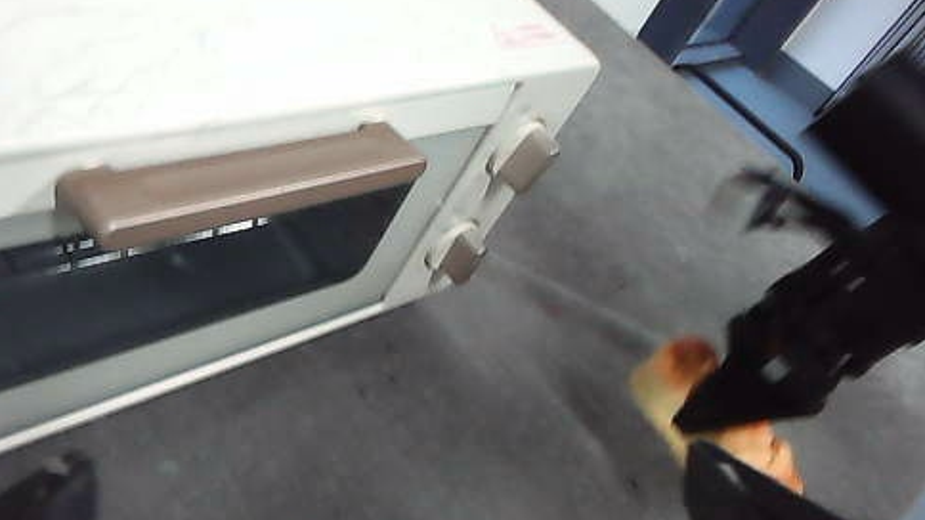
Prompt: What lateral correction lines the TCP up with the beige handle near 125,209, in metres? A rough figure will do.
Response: 0.08 left

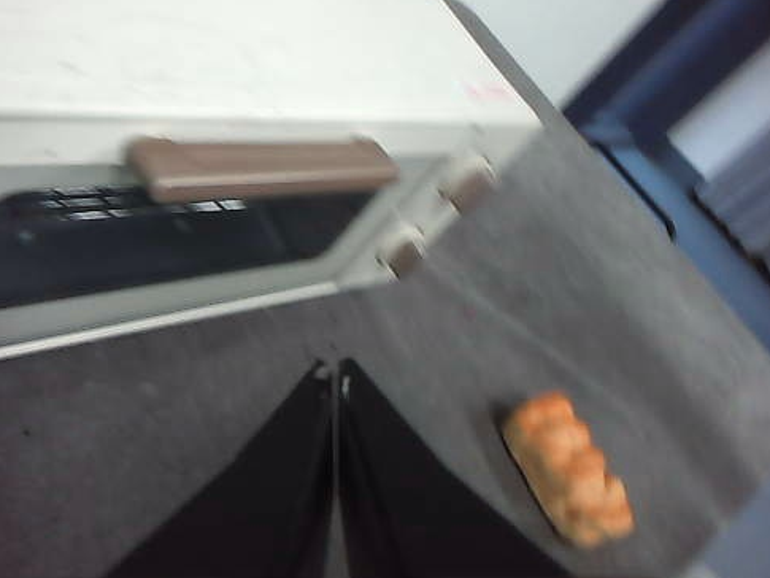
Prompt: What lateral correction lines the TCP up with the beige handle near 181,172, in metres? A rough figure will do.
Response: 0.06 left

